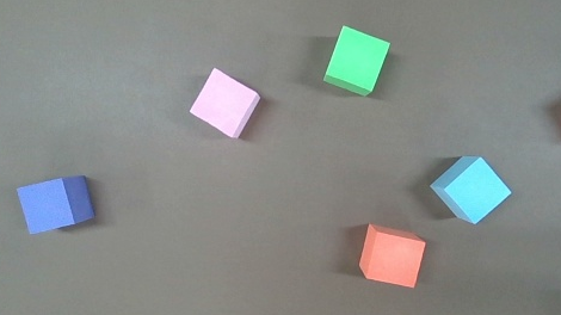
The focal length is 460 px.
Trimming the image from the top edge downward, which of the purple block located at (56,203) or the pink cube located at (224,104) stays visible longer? The purple block
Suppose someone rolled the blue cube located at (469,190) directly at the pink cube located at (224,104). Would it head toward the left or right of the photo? Left
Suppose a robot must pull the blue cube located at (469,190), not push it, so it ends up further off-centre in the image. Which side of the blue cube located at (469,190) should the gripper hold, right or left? Right
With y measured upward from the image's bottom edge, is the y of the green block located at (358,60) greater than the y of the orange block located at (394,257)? Yes
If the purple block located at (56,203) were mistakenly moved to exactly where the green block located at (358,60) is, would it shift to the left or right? Right
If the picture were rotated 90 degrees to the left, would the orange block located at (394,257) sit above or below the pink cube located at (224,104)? Above
